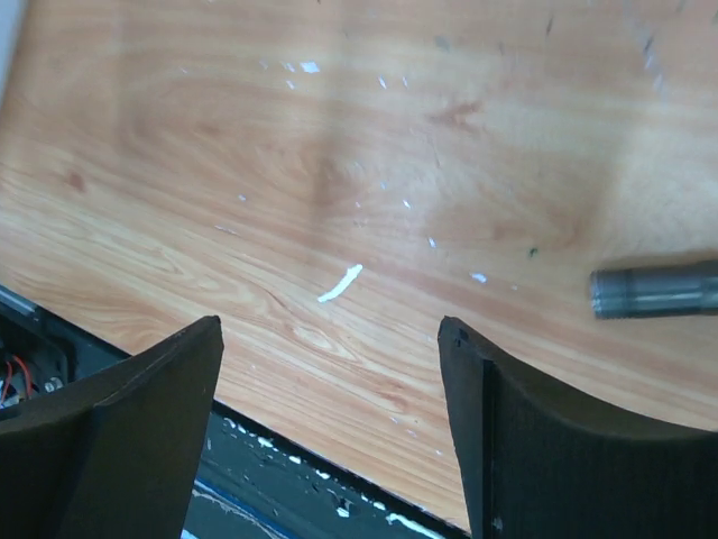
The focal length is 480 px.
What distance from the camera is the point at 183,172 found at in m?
0.276

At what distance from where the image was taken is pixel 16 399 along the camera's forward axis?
0.422 m

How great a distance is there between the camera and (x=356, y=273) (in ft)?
0.795

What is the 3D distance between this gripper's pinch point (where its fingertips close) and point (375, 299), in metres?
0.094

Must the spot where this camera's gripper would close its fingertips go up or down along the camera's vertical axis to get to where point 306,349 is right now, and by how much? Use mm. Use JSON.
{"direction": "down", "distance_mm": 26}

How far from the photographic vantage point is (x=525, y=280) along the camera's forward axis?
0.207 metres

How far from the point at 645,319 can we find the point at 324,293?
14.6 cm

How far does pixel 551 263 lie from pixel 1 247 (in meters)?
0.412

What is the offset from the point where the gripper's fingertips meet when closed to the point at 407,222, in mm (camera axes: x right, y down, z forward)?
(32, -40, 75)

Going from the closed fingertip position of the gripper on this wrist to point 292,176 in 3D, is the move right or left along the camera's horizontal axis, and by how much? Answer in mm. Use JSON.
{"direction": "left", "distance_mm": 25}

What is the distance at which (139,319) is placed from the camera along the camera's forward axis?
0.327 metres

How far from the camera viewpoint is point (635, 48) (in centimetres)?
17.0

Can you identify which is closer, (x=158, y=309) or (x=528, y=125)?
(x=528, y=125)

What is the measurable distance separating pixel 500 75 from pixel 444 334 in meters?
0.112

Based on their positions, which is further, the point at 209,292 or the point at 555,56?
the point at 209,292

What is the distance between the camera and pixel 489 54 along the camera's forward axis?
0.626 feet

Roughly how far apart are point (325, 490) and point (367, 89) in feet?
0.750

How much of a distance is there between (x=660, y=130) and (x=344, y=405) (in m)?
0.195

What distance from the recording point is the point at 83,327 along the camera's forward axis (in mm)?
359

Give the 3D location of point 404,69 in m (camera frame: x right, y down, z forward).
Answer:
(0.019, -0.086, 0.206)

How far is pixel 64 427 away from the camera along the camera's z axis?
67mm

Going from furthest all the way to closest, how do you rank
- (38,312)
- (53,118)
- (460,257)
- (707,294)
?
(38,312), (53,118), (460,257), (707,294)

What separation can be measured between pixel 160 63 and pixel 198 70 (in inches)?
1.08

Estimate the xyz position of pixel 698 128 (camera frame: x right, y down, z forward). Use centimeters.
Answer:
(11.8, -4.9, 16.8)

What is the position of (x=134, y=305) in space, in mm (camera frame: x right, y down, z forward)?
(-154, 25, 326)

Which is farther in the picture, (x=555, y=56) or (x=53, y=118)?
(x=53, y=118)

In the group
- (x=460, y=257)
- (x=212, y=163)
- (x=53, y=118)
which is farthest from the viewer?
(x=53, y=118)
